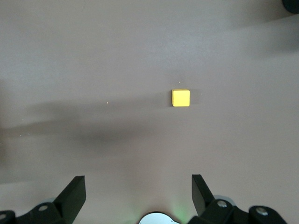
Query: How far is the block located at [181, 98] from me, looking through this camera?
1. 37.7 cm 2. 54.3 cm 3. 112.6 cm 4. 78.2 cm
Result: 2
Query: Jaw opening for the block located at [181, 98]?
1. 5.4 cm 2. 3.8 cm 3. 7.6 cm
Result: 1
